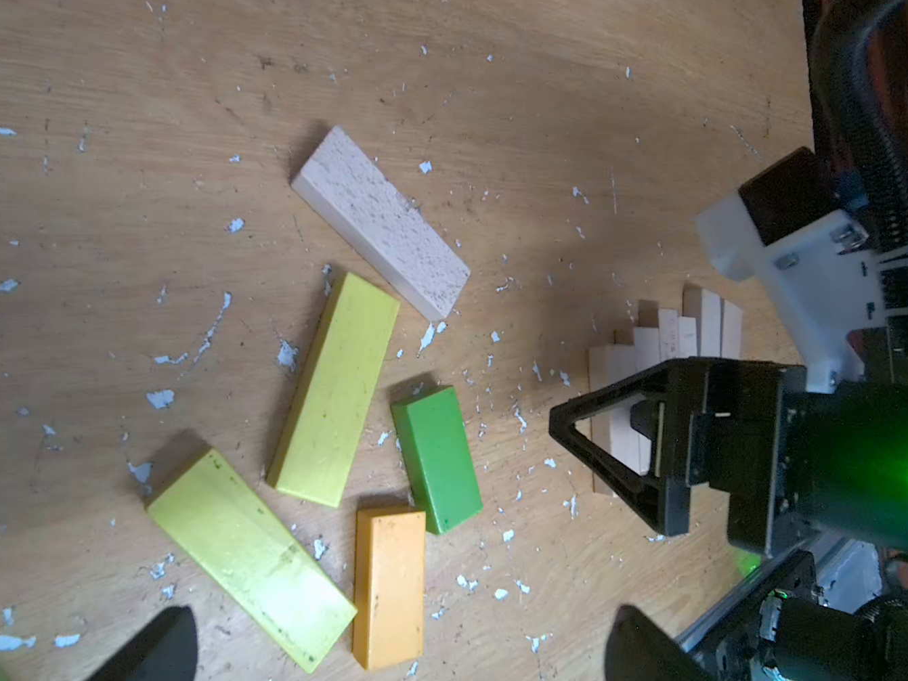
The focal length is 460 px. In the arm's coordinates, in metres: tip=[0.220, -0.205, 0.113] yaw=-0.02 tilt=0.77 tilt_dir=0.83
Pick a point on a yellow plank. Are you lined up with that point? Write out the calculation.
Yellow plank: at (210, 512)
Going straight down, the gripper lands at: (258, 532)
Offset right in the picture ≈ -0.017 m
Offset up in the picture ≈ 0.009 m
Picture right, in the arm's axes = (cos(yaw), sin(yaw)) = (cos(-0.02), sin(-0.02)) = (1.000, -0.020)
Picture up, in the arm's axes = (-sin(yaw), cos(yaw)) = (0.020, 1.000)
Move = offset right * picture right + offset up * picture up = -0.017 * (1.000, -0.020) + 0.009 * (0.020, 1.000) = (-0.017, 0.009) m
New position = tip + move = (0.220, -0.205) + (-0.017, 0.009) = (0.203, -0.196) m
Length of the move = sqrt((-0.017)^2 + 0.009^2) = 0.019 m
Lined up (within 0.02 m)? 0.019 < 0.02, so yes
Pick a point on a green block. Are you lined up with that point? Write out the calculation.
Green block: at (426, 419)
Going straight down, the gripper lands at: (258, 532)
Offset right in the picture ≈ 0.077 m
Offset up in the picture ≈ 0.039 m
Picture right, in the arm's axes = (cos(yaw), sin(yaw)) = (cos(-0.02), sin(-0.02)) = (1.000, -0.020)
Picture up, in the arm's axes = (-sin(yaw), cos(yaw)) = (0.020, 1.000)
Move = offset right * picture right + offset up * picture up = 0.077 * (1.000, -0.020) + 0.039 * (0.020, 1.000) = (0.078, 0.037) m
New position = tip + move = (0.220, -0.205) + (0.078, 0.037) = (0.298, -0.168) m
Length of the move = sqrt(0.078^2 + 0.037^2) = 0.086 m
Lined up (within 0.02 m)? 0.086 >= 0.02, so no
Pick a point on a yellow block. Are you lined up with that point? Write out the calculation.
Yellow block: at (345, 357)
Going straight down, the gripper lands at: (258, 532)
Offset right in the picture ≈ 0.035 m
Offset up in the picture ≈ 0.064 m
Picture right, in the arm's axes = (cos(yaw), sin(yaw)) = (cos(-0.02), sin(-0.02)) = (1.000, -0.020)
Picture up, in the arm's axes = (-sin(yaw), cos(yaw)) = (0.020, 1.000)
Move = offset right * picture right + offset up * picture up = 0.035 * (1.000, -0.020) + 0.064 * (0.020, 1.000) = (0.036, 0.063) m
New position = tip + move = (0.220, -0.205) + (0.036, 0.063) = (0.256, -0.142) m
Length of the move = sqrt(0.036^2 + 0.063^2) = 0.073 m
Lined up (within 0.02 m)? 0.073 >= 0.02, so no
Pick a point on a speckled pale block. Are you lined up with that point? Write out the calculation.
Speckled pale block: at (341, 185)
Going straight down, the gripper lands at: (258, 532)
Offset right in the picture ≈ 0.031 m
Offset up in the picture ≈ 0.132 m
Picture right, in the arm's axes = (cos(yaw), sin(yaw)) = (cos(-0.02), sin(-0.02)) = (1.000, -0.020)
Picture up, in the arm's axes = (-sin(yaw), cos(yaw)) = (0.020, 1.000)
Move = offset right * picture right + offset up * picture up = 0.031 * (1.000, -0.020) + 0.132 * (0.020, 1.000) = (0.034, 0.131) m
New position = tip + move = (0.220, -0.205) + (0.034, 0.131) = (0.254, -0.074) m
Length of the move = sqrt(0.034^2 + 0.131^2) = 0.135 m
Lined up (within 0.02 m)? 0.135 >= 0.02, so no
